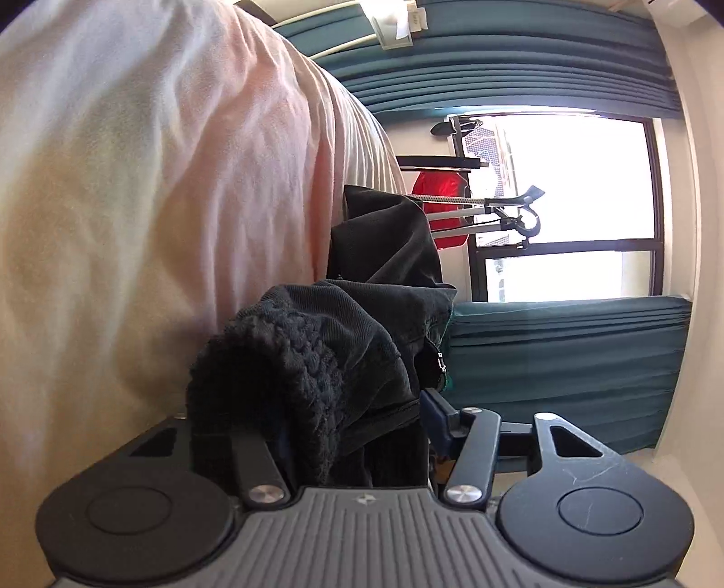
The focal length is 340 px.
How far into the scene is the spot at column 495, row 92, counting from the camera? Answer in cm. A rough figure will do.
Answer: 150cm
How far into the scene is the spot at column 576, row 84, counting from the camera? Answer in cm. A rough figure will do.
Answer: 138cm
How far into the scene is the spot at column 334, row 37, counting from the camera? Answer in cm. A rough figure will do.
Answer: 146cm
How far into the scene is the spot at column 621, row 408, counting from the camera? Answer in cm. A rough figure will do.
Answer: 196cm
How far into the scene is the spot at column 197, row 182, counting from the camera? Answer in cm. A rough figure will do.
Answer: 15cm
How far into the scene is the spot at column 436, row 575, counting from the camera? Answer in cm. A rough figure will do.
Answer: 4cm
